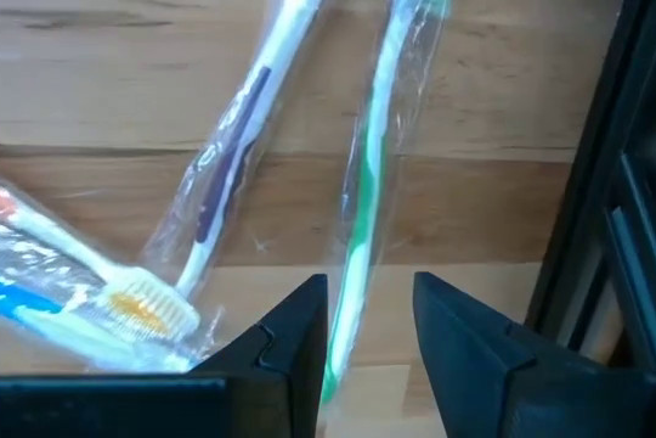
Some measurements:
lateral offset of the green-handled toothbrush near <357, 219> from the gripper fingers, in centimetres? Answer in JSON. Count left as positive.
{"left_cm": 0.4}
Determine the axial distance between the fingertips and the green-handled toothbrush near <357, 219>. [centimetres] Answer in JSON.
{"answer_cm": 4.1}
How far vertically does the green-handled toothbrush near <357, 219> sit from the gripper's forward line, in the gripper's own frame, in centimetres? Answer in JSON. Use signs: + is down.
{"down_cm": -0.4}
